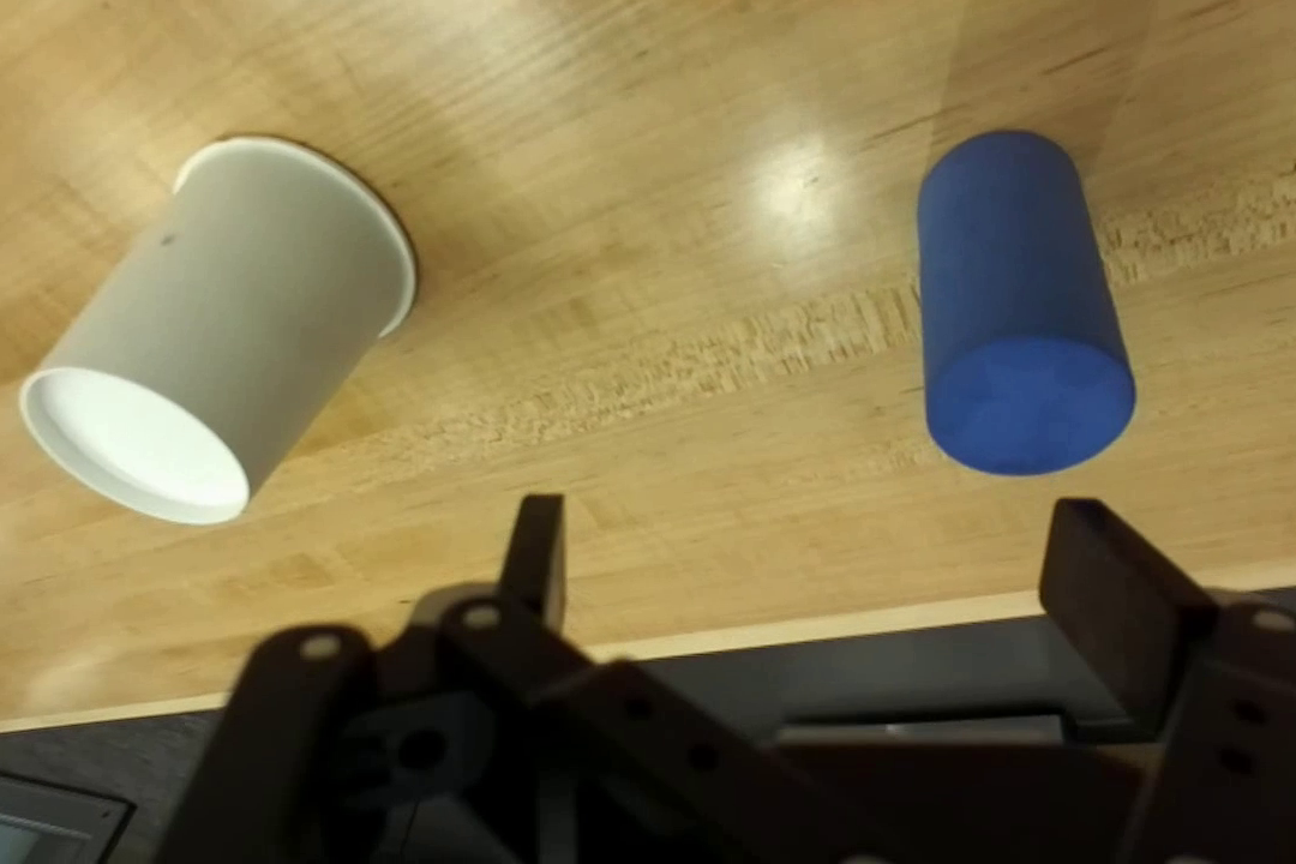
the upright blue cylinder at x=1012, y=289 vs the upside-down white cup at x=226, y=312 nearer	the upright blue cylinder
